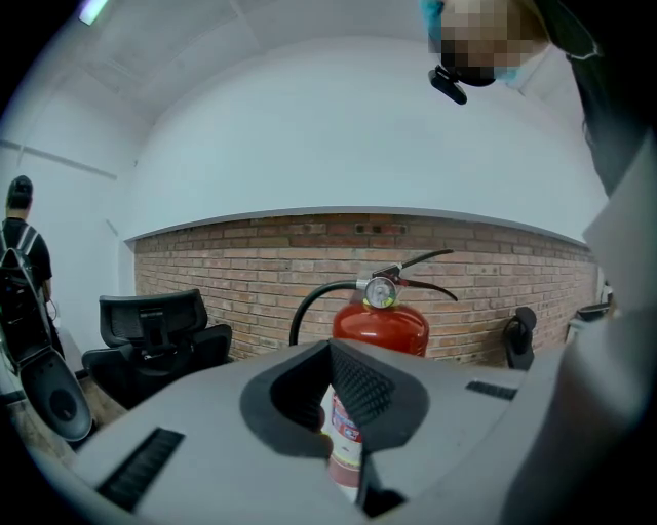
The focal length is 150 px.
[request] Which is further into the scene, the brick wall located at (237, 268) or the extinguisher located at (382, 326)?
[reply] the brick wall
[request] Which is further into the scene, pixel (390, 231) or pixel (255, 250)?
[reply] pixel (255, 250)
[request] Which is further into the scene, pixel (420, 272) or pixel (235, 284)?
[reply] pixel (235, 284)
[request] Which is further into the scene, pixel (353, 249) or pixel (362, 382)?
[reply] pixel (353, 249)
